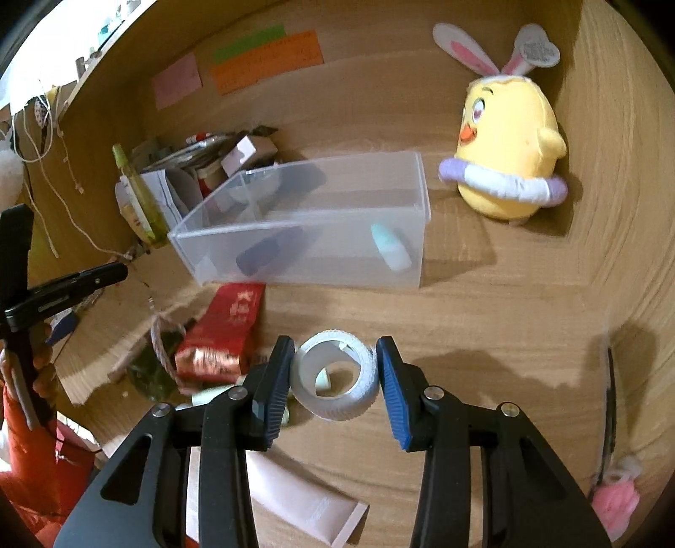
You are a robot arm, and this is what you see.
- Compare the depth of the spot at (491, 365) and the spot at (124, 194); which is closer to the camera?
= spot at (491, 365)
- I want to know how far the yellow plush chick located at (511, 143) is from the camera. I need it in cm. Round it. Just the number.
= 18
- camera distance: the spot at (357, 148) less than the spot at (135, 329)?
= no
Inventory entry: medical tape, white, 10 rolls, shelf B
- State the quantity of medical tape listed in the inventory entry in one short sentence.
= The entry lists 10 rolls of medical tape.
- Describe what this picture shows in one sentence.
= A gripper holds a white ring-shaped roll over a wooden surface cluttered with a clear plastic bin, a plush toy, a tube and other small items.
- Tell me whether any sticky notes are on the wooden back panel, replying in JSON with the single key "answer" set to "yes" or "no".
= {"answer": "yes"}
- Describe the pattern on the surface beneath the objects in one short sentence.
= It has a light brown wood-grain pattern.
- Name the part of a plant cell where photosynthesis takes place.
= The chloroplast
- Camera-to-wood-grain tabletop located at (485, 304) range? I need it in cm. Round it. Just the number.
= 19
